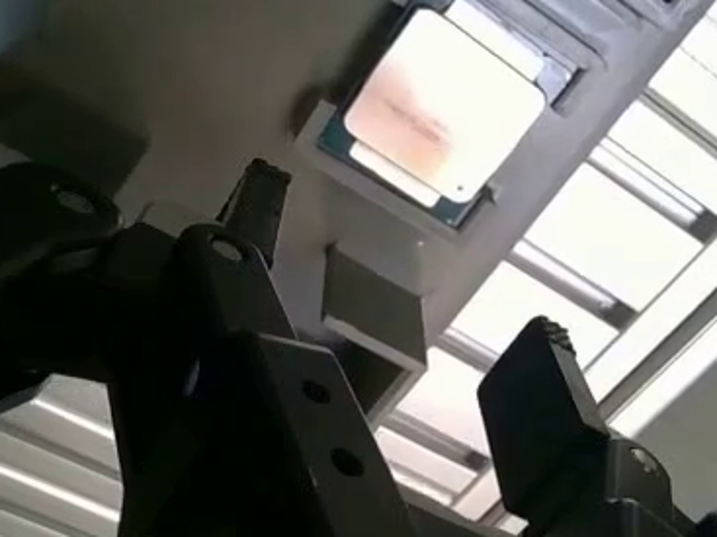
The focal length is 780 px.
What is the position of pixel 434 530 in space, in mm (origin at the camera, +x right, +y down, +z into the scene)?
(9, 29, 85)

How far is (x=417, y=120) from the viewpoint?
0.202m

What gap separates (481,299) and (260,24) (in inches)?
4.36

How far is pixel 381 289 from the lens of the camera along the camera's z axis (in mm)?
232

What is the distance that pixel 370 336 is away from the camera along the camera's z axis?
0.208 metres

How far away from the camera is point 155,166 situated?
224 millimetres

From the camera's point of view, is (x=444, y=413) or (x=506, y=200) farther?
(x=444, y=413)

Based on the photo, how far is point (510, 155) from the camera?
0.220 metres

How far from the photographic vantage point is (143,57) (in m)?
0.209

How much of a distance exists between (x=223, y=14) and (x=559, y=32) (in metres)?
0.086

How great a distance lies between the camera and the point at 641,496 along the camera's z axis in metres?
0.107

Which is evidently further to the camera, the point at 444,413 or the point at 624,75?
the point at 444,413

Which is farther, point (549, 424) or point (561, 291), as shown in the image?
point (561, 291)

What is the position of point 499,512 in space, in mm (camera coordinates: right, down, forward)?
(57, 98, 304)

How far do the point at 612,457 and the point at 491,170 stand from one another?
110 millimetres

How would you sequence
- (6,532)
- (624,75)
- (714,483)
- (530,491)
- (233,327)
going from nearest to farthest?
1. (233,327)
2. (530,491)
3. (624,75)
4. (6,532)
5. (714,483)

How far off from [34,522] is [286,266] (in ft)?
0.531

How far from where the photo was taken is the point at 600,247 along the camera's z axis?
0.803 feet

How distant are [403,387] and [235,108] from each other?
0.090m

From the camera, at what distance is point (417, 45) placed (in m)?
0.193

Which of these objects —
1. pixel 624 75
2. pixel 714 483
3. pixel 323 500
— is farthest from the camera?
pixel 714 483

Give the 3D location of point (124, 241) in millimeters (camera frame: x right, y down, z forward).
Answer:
(-32, -4, 107)

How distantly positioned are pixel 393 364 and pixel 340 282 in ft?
0.092
